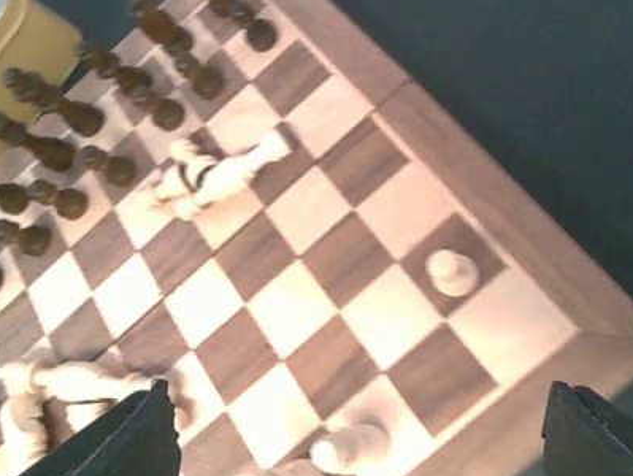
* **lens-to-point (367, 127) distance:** 264 millimeters.
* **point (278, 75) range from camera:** 290 millimeters.
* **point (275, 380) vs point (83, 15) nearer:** Point (275, 380).
